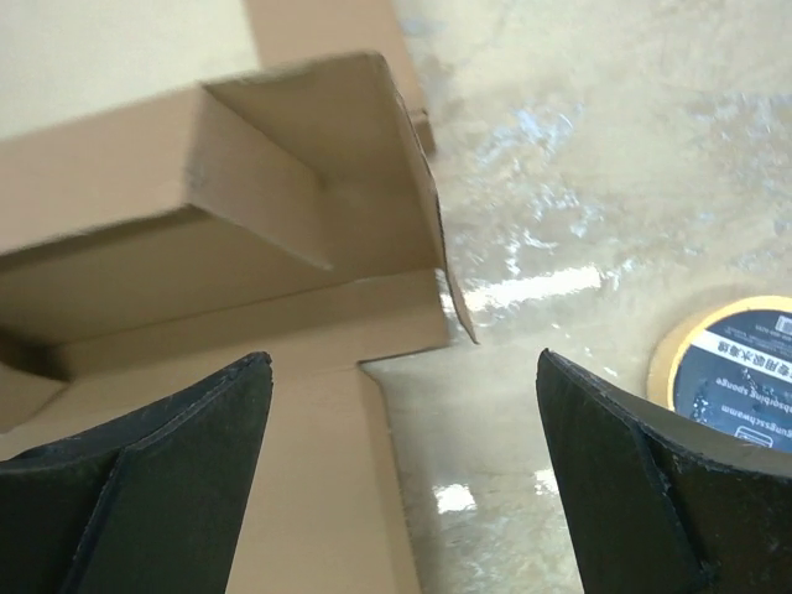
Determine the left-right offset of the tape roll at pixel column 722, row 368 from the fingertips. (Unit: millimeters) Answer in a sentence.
The left-right offset of the tape roll at pixel column 722, row 368 with respect to the end effector is 172 mm to the right.
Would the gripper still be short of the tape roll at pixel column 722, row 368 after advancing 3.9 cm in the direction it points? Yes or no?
yes
